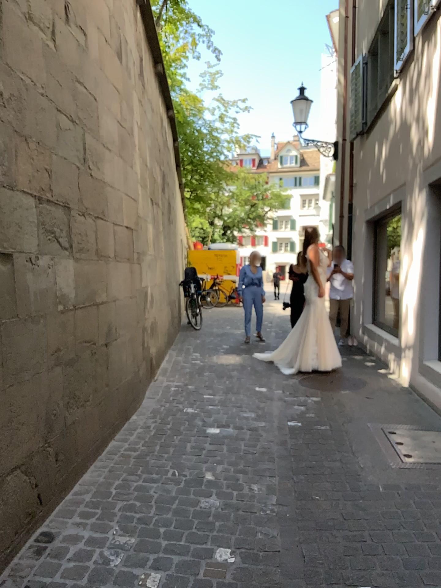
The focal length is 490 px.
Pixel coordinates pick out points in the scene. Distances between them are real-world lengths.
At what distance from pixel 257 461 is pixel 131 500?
92 cm

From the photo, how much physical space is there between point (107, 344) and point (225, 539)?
1.73 meters

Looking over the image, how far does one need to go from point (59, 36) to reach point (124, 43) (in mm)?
1804

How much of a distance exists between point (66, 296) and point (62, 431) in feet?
2.48

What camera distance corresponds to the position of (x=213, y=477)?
299 centimetres

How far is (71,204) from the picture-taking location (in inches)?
117

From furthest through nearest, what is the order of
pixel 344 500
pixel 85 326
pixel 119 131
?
pixel 119 131 → pixel 85 326 → pixel 344 500

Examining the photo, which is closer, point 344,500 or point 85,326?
point 344,500

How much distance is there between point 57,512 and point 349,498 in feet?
5.13

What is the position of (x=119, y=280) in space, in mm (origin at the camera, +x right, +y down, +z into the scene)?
(-814, -96, 3949)

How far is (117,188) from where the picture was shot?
400 cm

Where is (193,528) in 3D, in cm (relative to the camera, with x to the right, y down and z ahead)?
(-14, 116, 243)

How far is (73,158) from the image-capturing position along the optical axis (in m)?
3.04

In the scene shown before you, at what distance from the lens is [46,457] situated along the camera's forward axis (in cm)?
250

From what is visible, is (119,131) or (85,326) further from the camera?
(119,131)

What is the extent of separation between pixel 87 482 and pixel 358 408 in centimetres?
251

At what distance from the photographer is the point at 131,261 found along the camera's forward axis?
4.34 metres

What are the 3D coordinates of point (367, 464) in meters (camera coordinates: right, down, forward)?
(0.94, 1.11, 3.19)

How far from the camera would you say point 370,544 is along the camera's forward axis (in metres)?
2.31

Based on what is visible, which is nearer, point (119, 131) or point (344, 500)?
point (344, 500)

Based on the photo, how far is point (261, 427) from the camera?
12.9 feet

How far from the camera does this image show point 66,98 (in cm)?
297

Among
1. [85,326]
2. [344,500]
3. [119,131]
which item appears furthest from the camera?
[119,131]
